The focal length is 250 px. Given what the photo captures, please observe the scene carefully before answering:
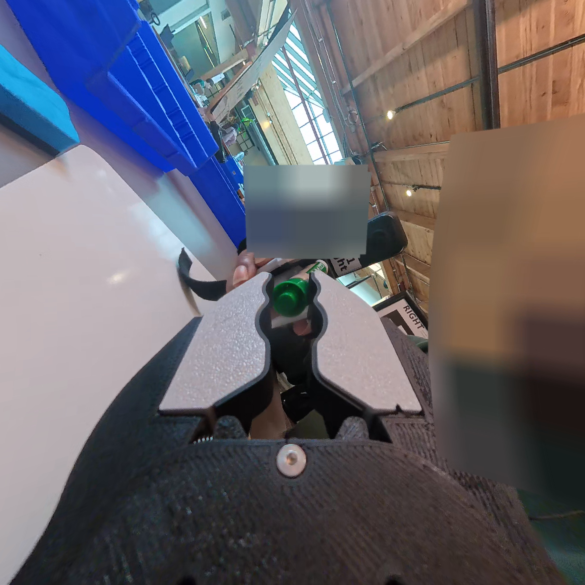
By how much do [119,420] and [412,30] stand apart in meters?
4.50

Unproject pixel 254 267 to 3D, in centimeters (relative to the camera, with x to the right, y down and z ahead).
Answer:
(-2.8, -1.8, 18.0)

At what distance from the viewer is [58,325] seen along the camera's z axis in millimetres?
119

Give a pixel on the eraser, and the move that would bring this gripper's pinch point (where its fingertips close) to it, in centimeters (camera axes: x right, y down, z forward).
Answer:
(29, 104), offset (-16.4, -10.9, 0.9)

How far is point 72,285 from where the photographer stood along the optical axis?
138 mm

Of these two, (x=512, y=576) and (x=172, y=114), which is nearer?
(x=512, y=576)

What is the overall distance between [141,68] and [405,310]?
0.91 meters

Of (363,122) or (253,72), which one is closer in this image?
(253,72)

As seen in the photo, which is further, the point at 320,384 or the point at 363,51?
the point at 363,51

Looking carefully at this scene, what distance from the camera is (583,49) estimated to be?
5.810 ft

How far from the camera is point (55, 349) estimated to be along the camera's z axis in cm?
11.3

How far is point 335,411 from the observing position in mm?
71

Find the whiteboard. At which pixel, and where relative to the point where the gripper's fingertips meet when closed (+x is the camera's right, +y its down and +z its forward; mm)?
[63,253], offset (-134, -14, 0)

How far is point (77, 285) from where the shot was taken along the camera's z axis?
14.2 centimetres

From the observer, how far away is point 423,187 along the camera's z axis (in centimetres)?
413.2

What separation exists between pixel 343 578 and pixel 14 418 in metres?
0.12

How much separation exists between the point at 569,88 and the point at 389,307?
2.70 meters

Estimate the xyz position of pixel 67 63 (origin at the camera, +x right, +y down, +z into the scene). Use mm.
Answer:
(-215, -219, 234)

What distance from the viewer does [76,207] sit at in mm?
174
